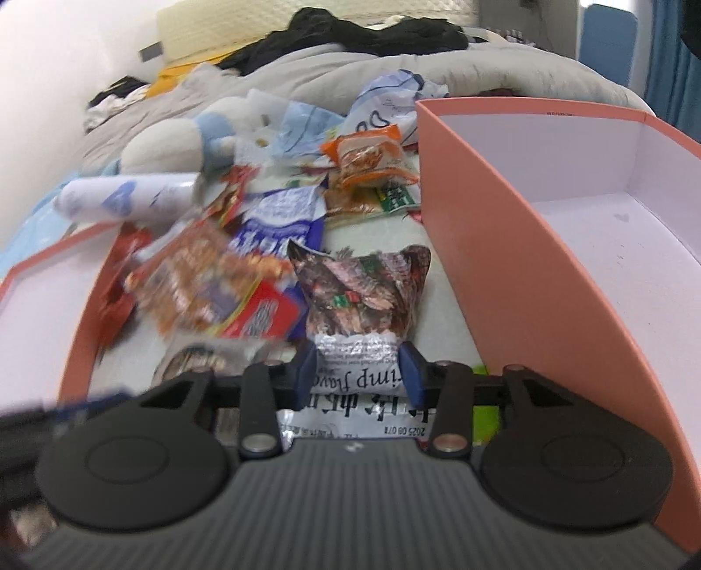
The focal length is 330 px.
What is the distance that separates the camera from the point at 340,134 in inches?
14.31

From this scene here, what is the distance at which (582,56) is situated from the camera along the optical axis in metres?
1.10

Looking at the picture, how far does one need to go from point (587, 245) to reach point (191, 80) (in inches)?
41.14

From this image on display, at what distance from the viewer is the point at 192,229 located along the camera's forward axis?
0.954ft

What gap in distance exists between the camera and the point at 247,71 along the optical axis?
28.45 inches

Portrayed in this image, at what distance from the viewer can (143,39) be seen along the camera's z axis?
129.0cm

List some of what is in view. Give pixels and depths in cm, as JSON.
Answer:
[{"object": "tall orange box", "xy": [504, 228], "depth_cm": 13.4}, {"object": "grey blanket", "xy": [350, 66], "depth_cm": 51.7}]

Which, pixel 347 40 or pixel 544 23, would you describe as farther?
pixel 544 23

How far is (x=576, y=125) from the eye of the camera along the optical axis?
0.25m

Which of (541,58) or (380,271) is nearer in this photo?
(380,271)

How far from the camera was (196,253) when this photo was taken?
27.4 centimetres

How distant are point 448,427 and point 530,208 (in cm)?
8.7

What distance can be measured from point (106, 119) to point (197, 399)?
199.0 cm

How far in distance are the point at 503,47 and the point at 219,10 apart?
4.889ft

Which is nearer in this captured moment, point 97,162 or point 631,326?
point 631,326

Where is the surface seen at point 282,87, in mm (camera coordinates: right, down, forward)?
(-128, -319, 487)

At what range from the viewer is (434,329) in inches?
8.68

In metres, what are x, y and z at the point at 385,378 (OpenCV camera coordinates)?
(0.012, 0.045, 0.132)
